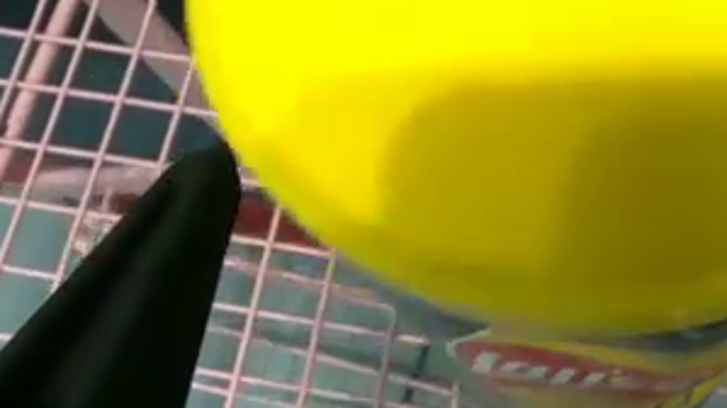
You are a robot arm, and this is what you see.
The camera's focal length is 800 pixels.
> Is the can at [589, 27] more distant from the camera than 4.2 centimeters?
yep
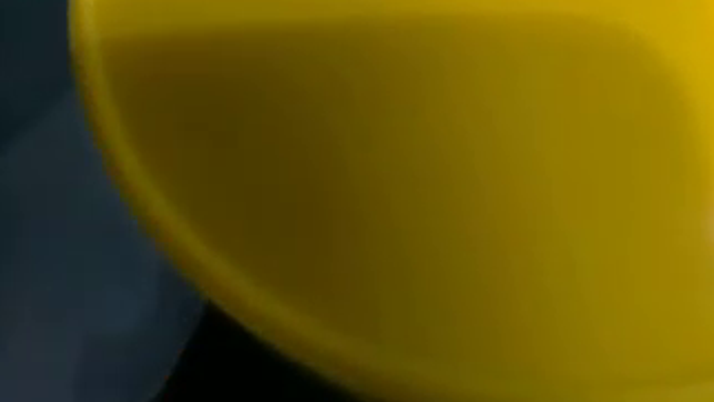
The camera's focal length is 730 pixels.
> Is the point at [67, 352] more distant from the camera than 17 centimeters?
yep
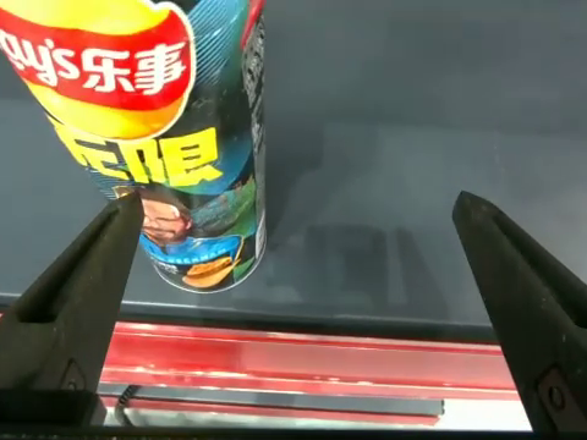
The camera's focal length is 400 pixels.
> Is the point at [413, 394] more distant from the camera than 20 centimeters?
yep
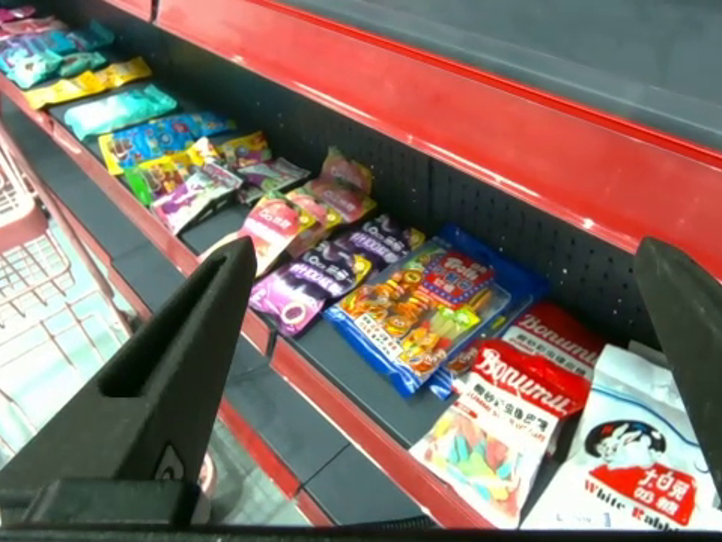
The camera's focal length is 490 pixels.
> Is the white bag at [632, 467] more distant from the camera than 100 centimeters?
nope
